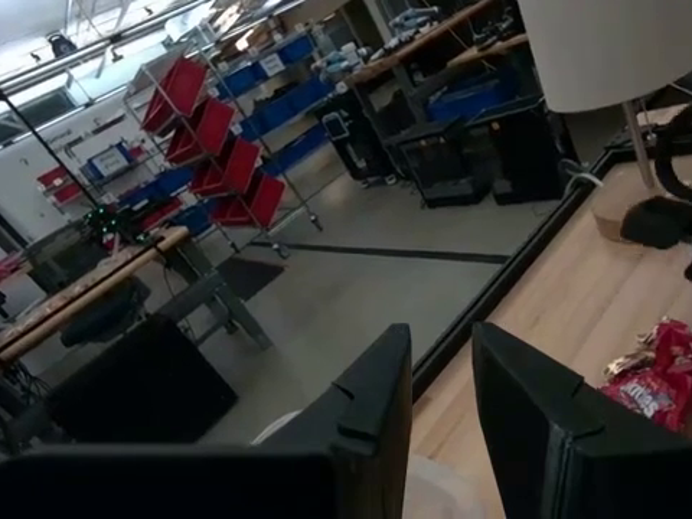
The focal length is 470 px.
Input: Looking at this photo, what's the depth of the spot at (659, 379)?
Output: ~0.31 metres.
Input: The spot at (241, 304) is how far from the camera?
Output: ~2.78 metres.
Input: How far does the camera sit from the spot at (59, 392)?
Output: ~2.09 metres.
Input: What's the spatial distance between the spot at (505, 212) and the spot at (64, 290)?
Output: ~2.52 metres.
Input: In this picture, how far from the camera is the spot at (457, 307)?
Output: ~2.13 metres.
